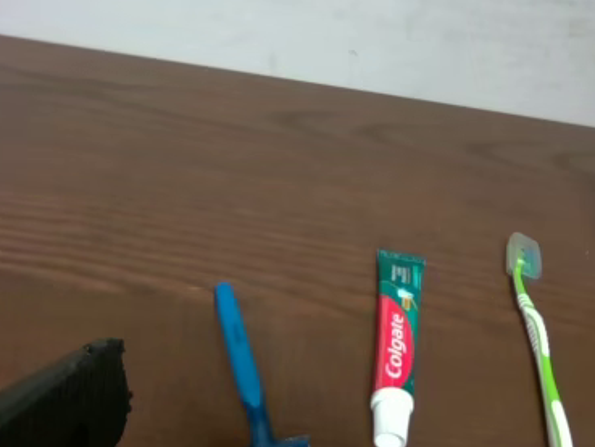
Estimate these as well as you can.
Input: Tap the blue plastic razor at (250,386) on its right side, camera view. Does the blue plastic razor at (250,386) end up farther or closer, relative to the toothbrush handle at (540,347)?
Output: Farther.
Input: Counting items across the picture from one side, which side, right or left, should you count from for the blue plastic razor at (250,386) to be counted before the toothbrush handle at (540,347)?
Output: Left.
Input: If you pull the red-and-teal toothpaste tube at (400,267) toward the centre of the photo, on which side of it are you, left or right?
Output: Left.
Input: If each object's y is its pixel distance from the top edge of the image, which is farther from zero, the red-and-teal toothpaste tube at (400,267) or the toothbrush handle at (540,347)?
Output: The toothbrush handle.
